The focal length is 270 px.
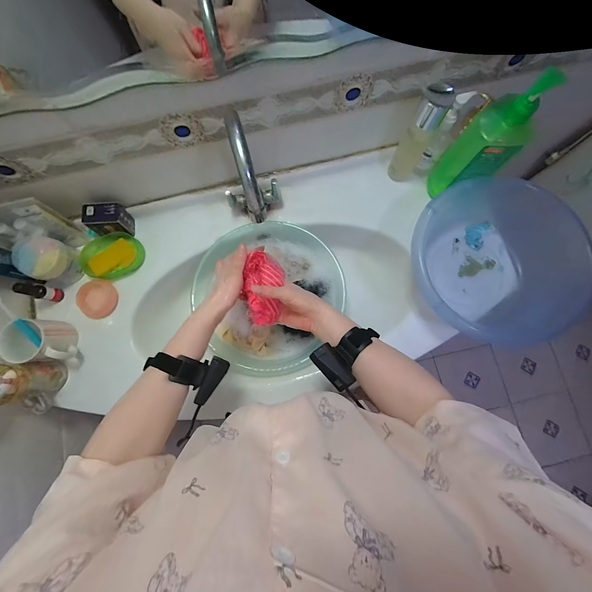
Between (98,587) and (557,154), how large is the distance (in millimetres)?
1219

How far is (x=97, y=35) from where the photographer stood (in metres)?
1.11

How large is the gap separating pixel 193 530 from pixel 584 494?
1798mm

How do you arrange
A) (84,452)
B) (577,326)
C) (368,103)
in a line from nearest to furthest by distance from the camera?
1. (84,452)
2. (368,103)
3. (577,326)

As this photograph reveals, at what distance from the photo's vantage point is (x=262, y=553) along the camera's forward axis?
0.18 meters

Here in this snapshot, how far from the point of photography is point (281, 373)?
561 millimetres

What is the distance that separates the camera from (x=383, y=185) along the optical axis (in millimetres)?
607

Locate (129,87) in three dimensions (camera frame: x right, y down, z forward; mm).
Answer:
(-226, -282, 365)

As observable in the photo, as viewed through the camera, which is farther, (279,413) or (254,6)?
(254,6)

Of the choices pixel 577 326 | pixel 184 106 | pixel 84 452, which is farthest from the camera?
pixel 577 326

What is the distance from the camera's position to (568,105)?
0.71 m

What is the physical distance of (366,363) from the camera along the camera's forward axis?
38.9 centimetres

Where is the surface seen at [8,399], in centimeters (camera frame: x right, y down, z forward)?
(-47.8, 17.3, 44.8)

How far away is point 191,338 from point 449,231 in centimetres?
56.7

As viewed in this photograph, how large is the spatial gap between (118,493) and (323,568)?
219mm

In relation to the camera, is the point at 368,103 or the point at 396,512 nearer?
the point at 396,512

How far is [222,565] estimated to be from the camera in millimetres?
175

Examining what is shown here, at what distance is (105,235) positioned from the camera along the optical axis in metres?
0.58

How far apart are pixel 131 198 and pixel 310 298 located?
1.541 ft

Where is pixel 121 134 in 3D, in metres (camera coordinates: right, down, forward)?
(-0.281, -0.261, 0.436)

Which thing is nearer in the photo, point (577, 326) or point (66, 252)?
point (66, 252)

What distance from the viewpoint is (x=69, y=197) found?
563 millimetres

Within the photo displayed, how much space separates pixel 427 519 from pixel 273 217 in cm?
55.8
